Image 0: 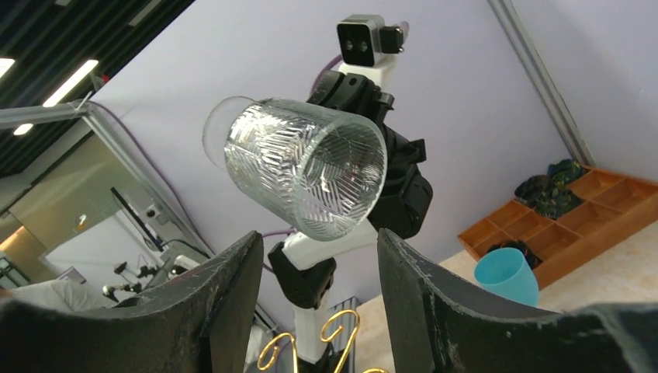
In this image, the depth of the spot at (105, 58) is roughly 305.2 cm.
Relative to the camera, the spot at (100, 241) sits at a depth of 355.2 cm.
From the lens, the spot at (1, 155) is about 352.9 cm away.
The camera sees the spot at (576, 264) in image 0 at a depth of 64.4 cm.
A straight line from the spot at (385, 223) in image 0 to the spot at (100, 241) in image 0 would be 406.2 cm long.
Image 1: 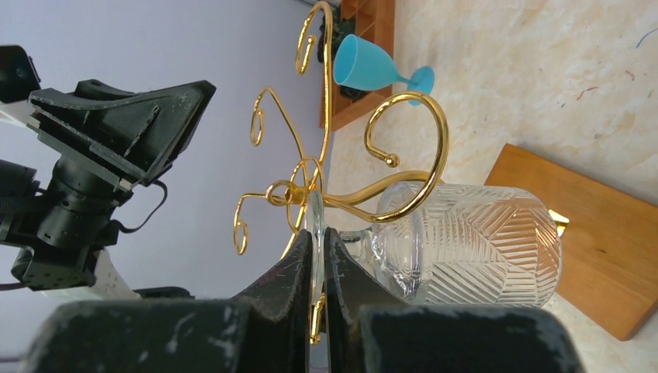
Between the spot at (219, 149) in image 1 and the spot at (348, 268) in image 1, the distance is 81.6 cm.
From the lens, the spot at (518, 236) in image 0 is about 77.7 cm away.
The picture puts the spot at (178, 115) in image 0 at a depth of 92.7 cm.
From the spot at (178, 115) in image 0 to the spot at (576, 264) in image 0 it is 100.7 cm.
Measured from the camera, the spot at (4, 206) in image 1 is 28.0 cm away.
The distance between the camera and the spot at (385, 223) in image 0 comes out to 40.5 cm.
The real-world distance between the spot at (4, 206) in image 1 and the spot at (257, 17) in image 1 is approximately 77.1 cm.
